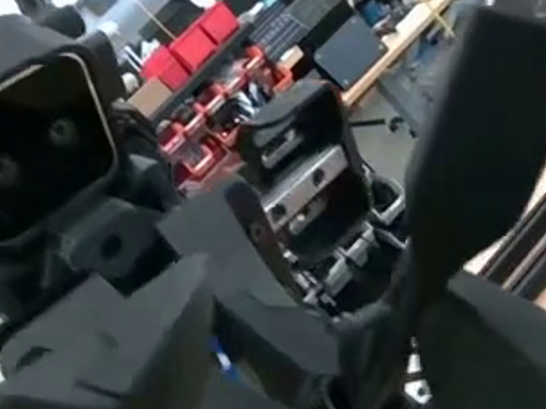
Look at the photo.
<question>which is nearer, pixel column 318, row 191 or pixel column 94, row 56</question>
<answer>Pixel column 94, row 56</answer>
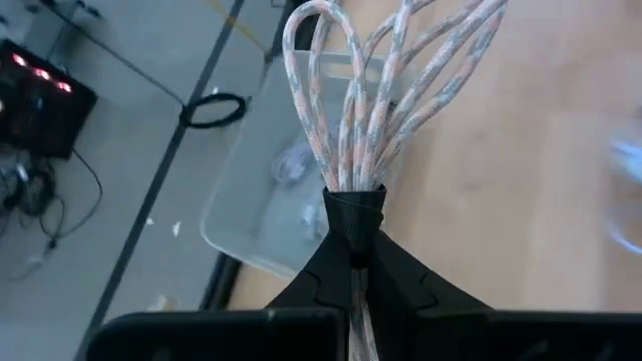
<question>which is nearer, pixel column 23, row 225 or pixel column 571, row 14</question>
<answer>Pixel column 571, row 14</answer>
